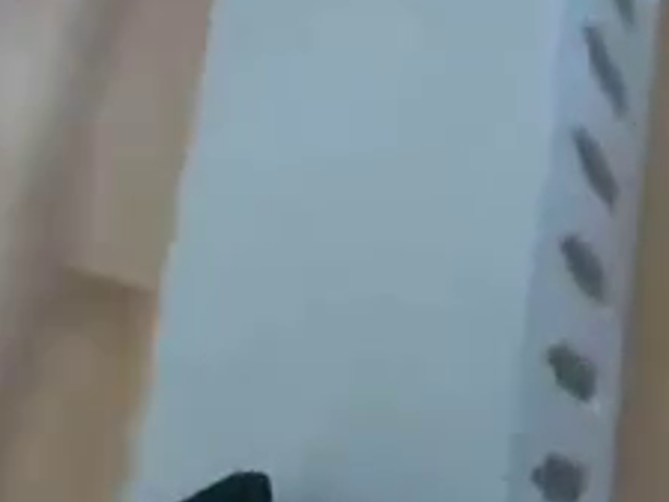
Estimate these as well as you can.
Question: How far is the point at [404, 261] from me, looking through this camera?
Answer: Approximately 121 millimeters

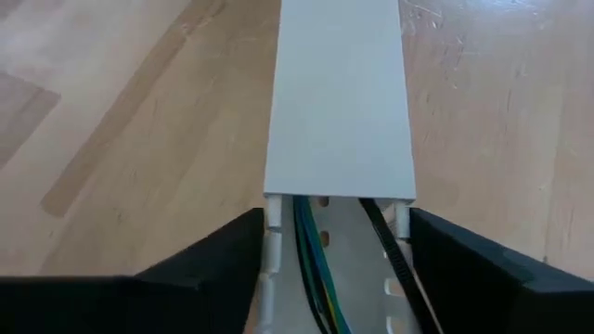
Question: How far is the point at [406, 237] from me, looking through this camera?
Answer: Approximately 96 millimeters

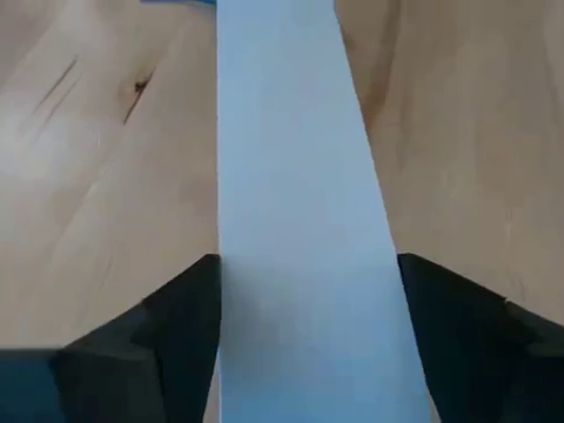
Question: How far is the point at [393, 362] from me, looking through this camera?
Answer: Approximately 89 millimeters

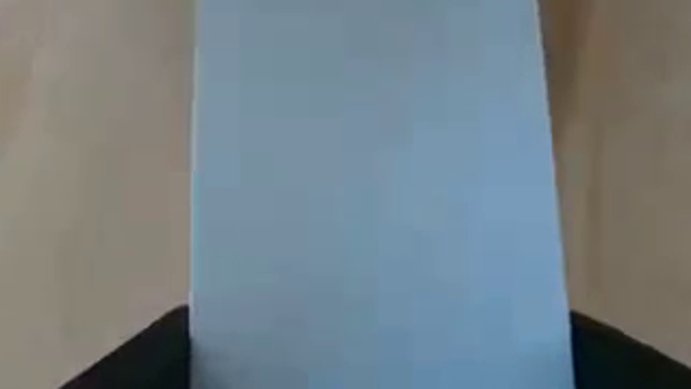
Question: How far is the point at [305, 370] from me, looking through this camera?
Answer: Approximately 88 millimeters

